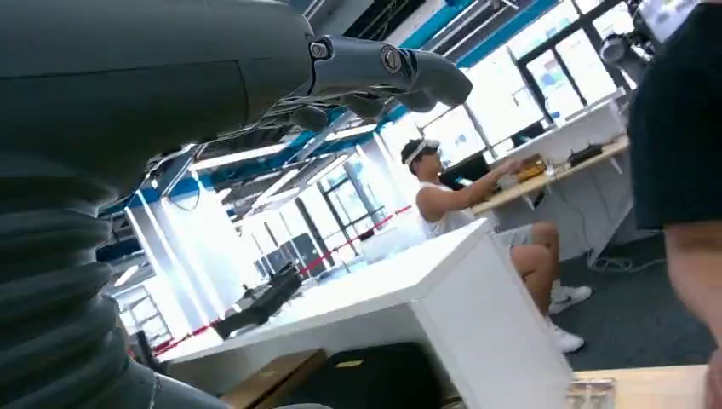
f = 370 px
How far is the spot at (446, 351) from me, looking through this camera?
About 35.2cm from the camera.
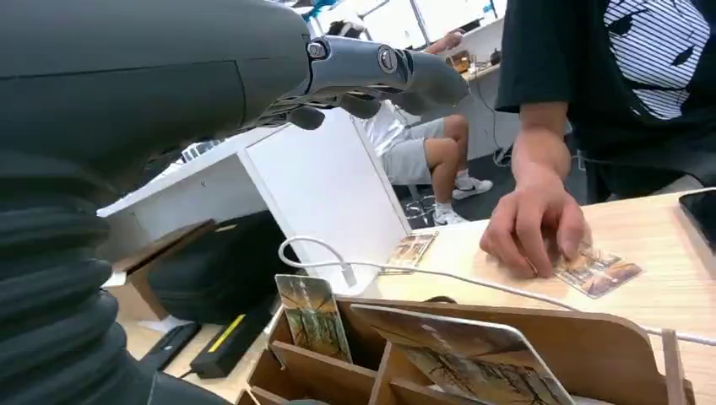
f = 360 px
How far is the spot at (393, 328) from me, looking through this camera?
About 10.8cm from the camera.
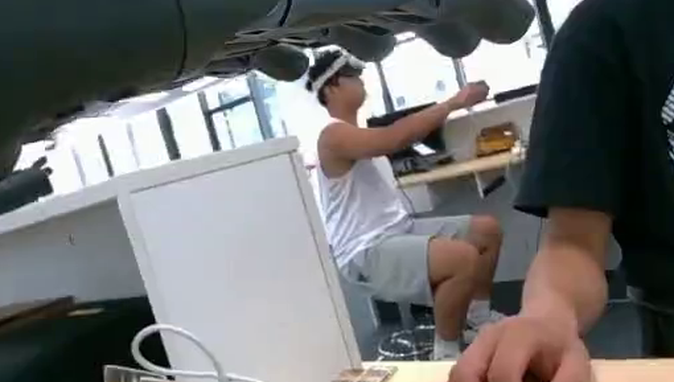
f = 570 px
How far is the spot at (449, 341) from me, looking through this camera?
About 175.0cm from the camera.
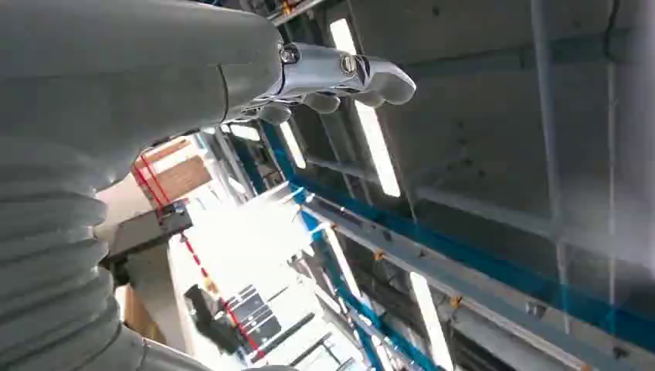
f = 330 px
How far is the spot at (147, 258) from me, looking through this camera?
About 115.5cm from the camera.
